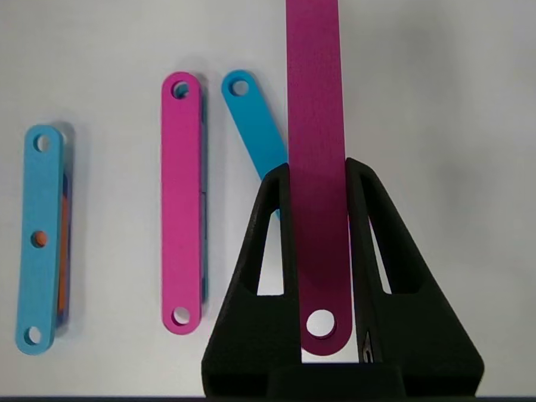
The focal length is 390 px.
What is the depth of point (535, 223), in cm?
18.5
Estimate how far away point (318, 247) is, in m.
0.125
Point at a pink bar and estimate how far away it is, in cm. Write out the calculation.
Position in the image: (316, 122)
Endpoints: (289, 165), (345, 162)
Apparent size = sqrt((345 - 289)**2 + (165 - 162)**2) = 56 px
Real size ~ 1.8 cm
Distance = focal length * real size / apparent size = 390 * 1.8 / 56 = 12.5 cm
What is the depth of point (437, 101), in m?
0.190
